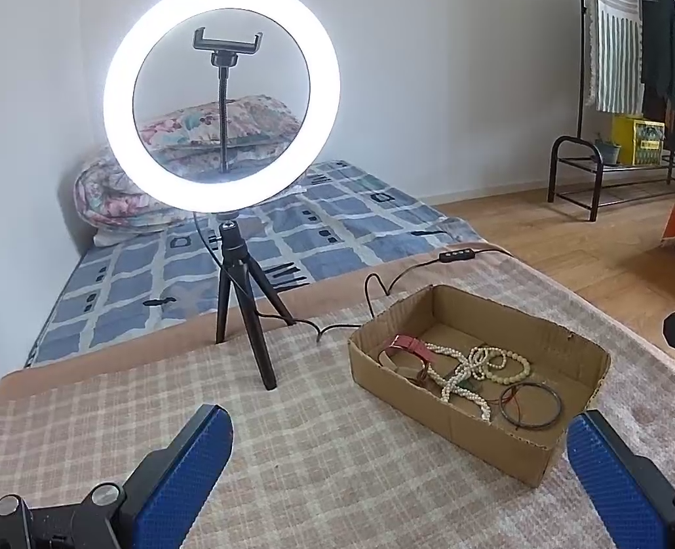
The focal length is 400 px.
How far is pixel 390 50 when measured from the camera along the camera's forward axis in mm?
1586

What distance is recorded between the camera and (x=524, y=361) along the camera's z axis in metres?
0.441

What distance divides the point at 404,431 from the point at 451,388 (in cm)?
7.3

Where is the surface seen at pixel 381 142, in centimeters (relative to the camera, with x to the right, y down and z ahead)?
(18.6, -60.2, 177.2)

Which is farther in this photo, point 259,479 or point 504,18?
point 504,18

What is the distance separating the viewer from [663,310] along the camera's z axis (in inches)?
38.51

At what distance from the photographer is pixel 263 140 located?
3.622 ft

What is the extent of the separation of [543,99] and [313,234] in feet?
5.751

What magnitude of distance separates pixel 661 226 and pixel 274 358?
2.007 meters

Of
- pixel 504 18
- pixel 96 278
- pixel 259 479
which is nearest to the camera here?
pixel 259 479

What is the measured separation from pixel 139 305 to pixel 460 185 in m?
1.698

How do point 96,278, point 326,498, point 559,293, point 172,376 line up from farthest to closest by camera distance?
1. point 96,278
2. point 559,293
3. point 172,376
4. point 326,498

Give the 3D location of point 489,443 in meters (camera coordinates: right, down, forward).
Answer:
(0.131, 0.150, 0.318)

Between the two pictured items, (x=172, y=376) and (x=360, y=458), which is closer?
(x=360, y=458)

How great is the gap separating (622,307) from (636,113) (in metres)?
1.386

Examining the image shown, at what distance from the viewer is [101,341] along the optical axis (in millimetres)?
629

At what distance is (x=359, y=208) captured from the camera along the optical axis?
1097mm

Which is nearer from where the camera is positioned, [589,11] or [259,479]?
[259,479]

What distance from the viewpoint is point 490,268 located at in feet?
2.174

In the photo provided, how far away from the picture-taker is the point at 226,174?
16.99 inches

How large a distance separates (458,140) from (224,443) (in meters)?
2.006

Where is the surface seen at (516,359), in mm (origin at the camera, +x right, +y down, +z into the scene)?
(216, 103, 450)

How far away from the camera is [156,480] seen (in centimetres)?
7.6
